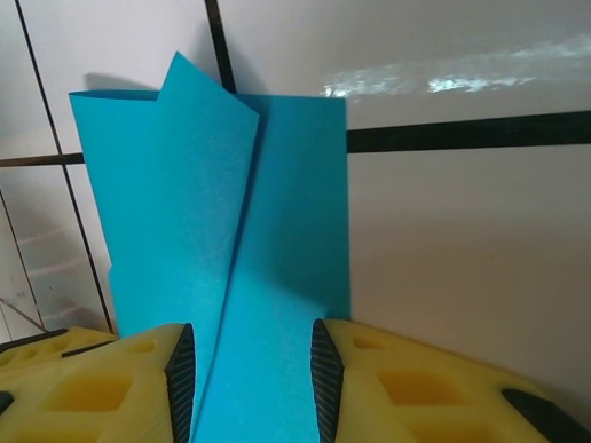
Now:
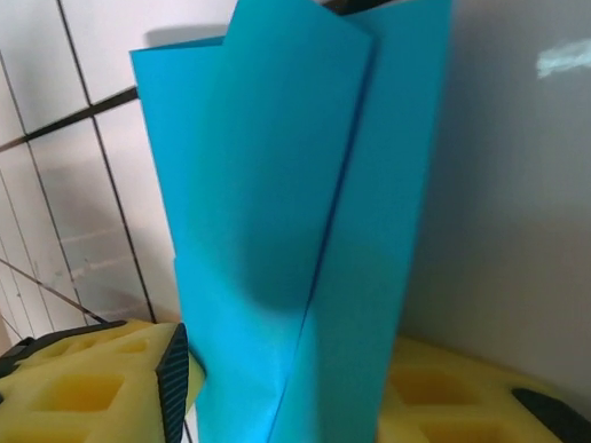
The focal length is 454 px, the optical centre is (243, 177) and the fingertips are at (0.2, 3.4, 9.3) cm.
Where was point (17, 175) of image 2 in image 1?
out of view
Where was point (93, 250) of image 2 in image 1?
[57, 277]
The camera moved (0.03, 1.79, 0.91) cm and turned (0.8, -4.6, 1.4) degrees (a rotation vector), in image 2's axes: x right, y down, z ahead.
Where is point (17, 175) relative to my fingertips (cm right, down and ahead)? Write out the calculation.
Same point in image 1: out of view, so can't triangulate
Depth ~ 28.3 cm
Right of the camera = (x - centre x) * depth / focal length = (17 - 243) * 28.3 / 454 = -14.1 cm
Down from the camera = (y - centre y) * depth / focal length = (175 - 177) * 28.3 / 454 = -0.1 cm
From the fingertips = (right, down, depth) - fingertips = (-14.1, -0.1, 28.3) - (0.2, 3.4, 9.3) = (-14.3, -3.5, 19.0) cm
If I closed now, would that point be between the fingertips? no
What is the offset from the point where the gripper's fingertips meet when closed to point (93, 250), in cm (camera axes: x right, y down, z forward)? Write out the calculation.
Same point in image 1: (57, 277)
Lens distortion: small
With the camera's turn undone = (57, 277) rotated by (-0.8, 4.6, -1.4) degrees = (100, 285)
Disparity in y = 285 - 250 = 35 px
Pixels from centre = 285 - 177 = 108 px
Depth = (focal length * move down - pixels from centre * move ahead) / disparity = (454 * 1.79 - 108 * 0.91) / 35 = (812.66 - 98.28) / 35 = 714.38 / 35 = 20.4 cm
Right of the camera = (x - centre x) * depth / focal length = (93 - 243) * 20.4 / 454 = -6.7 cm
Down from the camera = (y - centre y) * depth / focal length = (250 - 177) * 20.4 / 454 = 3.3 cm
From the fingertips = (right, down, depth) - fingertips = (-6.7, 3.3, 20.4) - (0.2, 3.4, 9.3) = (-6.9, -0.1, 11.1) cm
If I closed now, would that point be between the fingertips? no
